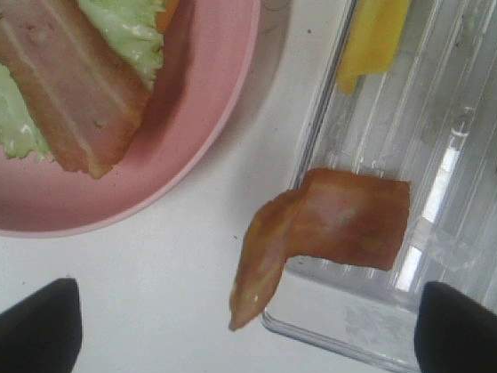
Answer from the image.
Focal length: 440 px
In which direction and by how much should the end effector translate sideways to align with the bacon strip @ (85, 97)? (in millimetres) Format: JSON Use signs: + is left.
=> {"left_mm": 66}
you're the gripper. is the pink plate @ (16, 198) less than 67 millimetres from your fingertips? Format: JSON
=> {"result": false}
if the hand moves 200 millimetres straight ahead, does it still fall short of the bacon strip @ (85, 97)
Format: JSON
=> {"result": false}
